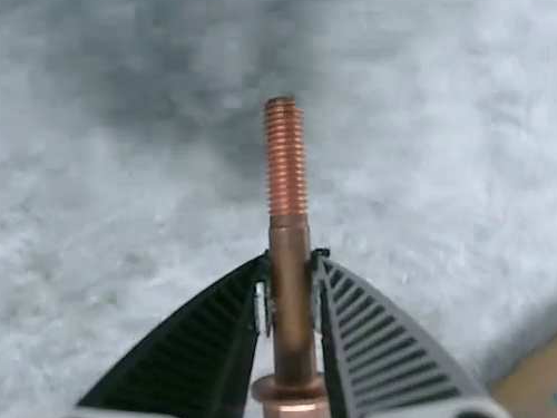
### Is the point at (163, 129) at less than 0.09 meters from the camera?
No

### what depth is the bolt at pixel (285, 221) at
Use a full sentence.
The camera sees the bolt at pixel (285, 221) at a depth of 0.120 meters.

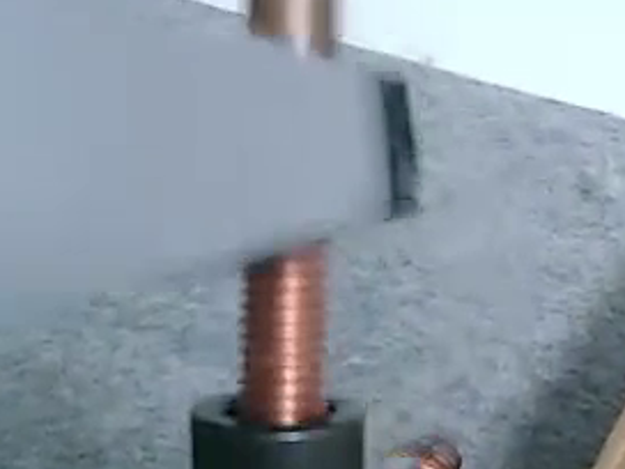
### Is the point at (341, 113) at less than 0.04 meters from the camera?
No

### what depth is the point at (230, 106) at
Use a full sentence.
The camera sees the point at (230, 106) at a depth of 0.078 meters.

